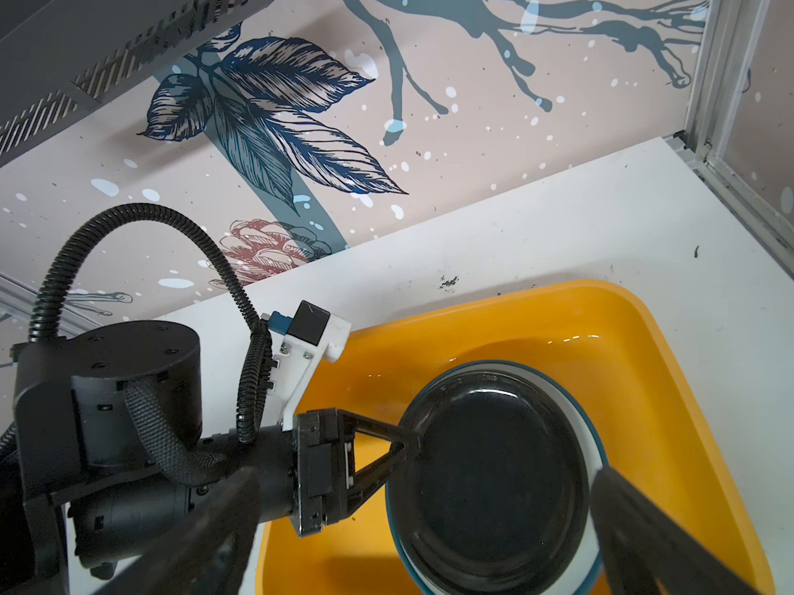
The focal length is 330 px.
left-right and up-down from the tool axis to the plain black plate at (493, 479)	53 millimeters to the right, 155 millimeters down
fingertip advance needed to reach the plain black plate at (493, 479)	115 millimeters
